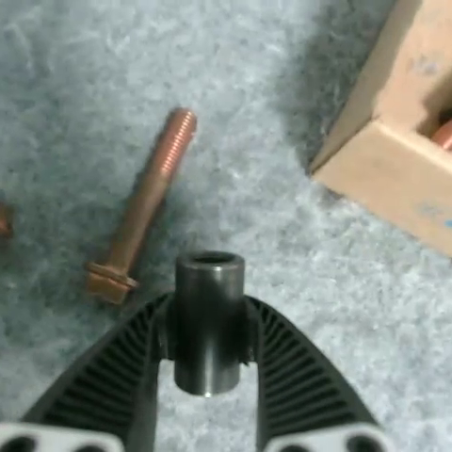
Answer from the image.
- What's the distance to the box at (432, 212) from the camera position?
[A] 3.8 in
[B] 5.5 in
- B
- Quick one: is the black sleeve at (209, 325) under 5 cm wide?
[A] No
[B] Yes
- B
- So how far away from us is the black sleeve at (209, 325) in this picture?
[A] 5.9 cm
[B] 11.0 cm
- B
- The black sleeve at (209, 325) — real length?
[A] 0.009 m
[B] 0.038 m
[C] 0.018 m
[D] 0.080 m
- B
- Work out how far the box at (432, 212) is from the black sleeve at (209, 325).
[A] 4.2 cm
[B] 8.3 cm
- B
